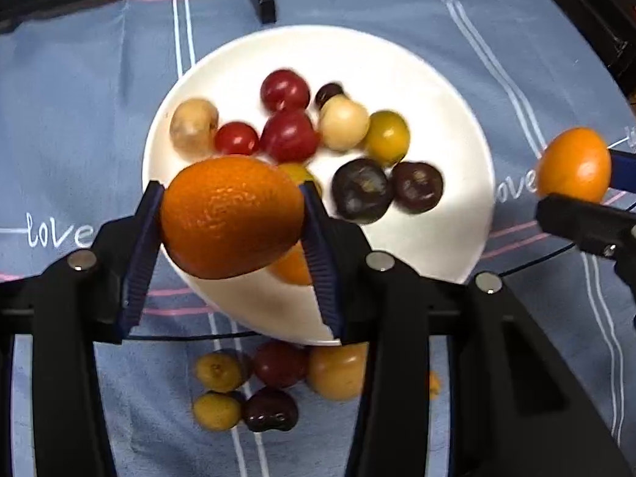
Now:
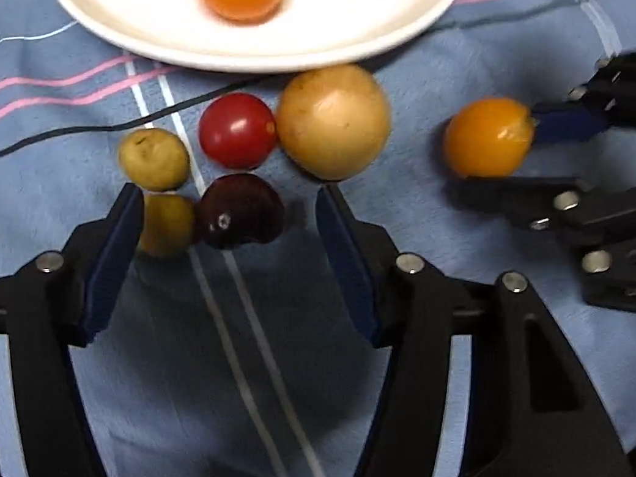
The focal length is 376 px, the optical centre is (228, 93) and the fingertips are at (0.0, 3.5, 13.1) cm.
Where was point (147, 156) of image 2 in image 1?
[218, 377]
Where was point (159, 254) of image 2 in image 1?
[212, 426]
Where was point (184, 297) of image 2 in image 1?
[223, 450]
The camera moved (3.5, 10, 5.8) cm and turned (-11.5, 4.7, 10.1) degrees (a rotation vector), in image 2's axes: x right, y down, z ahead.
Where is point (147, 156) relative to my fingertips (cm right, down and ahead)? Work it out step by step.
Match in image 1: (218, 377)
Lens distortion: too large to triangulate
Estimated depth ≈ 14.0 cm
Right of the camera = (x - centre x) × depth / focal length = (147 - 228) × 14.0 / 376 = -3.0 cm
Down from the camera = (y - centre y) × depth / focal length = (156 - 93) × 14.0 / 376 = 2.3 cm
From the fingertips = (right, down, depth) - fingertips = (-3.0, 2.3, 14.0) - (0.0, 3.5, 13.1) = (-3.0, -1.2, 0.9) cm
Would closing now pinch that exact spot? maybe
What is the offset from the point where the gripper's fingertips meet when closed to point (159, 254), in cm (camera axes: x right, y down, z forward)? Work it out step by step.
Match in image 1: (212, 426)
Lens distortion: too large to triangulate
Estimated depth ≈ 13.0 cm
Right of the camera ≈ -2.6 cm
Down from the camera ≈ 6.0 cm
From the fingertips = (right, down, depth) - fingertips = (-2.6, 6.0, 13.0) - (0.0, 3.5, 13.1) = (-2.6, 2.5, -0.1) cm
Would closing now pinch that exact spot? no
